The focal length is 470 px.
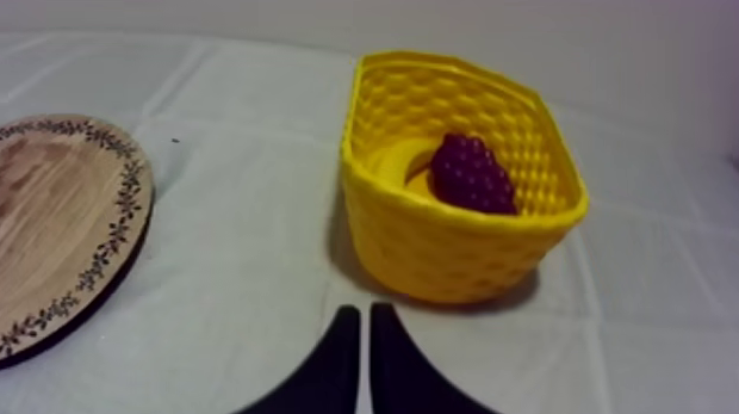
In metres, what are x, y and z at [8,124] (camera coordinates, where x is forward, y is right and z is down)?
(0.399, -0.405, -0.094)

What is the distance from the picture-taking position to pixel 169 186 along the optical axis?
1.263 ft

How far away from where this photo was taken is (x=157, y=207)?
365mm

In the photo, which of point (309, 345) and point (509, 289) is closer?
point (309, 345)

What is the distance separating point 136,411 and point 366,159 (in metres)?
0.30

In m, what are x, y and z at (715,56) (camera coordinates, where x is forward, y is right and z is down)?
(0.587, 0.576, -0.256)

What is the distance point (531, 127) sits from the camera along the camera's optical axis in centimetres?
41.0

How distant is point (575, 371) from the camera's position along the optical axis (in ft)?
1.04

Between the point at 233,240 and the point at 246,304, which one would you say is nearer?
the point at 246,304

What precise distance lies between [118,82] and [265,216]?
30.0 centimetres

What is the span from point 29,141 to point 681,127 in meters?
0.95

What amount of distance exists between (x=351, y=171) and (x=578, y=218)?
152 millimetres

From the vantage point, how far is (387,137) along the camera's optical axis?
45.2 centimetres

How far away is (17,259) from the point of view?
0.29 m

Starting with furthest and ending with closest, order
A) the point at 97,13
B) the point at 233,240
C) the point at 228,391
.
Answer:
1. the point at 97,13
2. the point at 233,240
3. the point at 228,391

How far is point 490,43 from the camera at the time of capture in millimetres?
618

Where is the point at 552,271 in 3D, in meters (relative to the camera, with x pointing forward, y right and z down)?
(0.395, 0.165, 0.058)

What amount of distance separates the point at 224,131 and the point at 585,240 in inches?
15.21

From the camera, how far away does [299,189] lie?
413mm

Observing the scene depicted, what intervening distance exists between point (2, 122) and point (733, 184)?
3.622 feet

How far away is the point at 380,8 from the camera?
597mm

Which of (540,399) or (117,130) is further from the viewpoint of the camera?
(117,130)

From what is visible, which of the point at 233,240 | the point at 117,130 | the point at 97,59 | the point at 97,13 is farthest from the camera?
the point at 97,13
